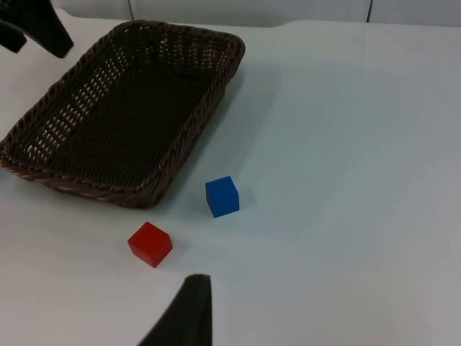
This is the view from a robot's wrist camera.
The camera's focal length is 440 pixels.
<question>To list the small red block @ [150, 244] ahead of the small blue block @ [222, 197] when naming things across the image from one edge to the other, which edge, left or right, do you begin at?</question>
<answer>left</answer>
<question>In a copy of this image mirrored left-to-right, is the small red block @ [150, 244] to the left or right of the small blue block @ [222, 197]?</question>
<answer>right</answer>
